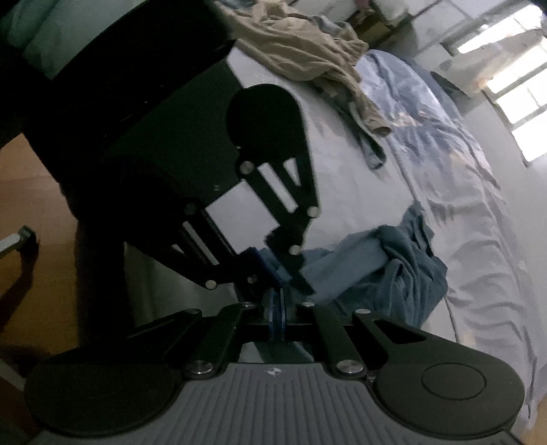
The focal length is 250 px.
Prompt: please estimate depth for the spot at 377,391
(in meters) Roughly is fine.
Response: 0.04 m

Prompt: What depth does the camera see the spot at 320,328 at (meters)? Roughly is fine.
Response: 0.08 m

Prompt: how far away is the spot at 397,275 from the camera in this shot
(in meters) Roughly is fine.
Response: 0.33 m

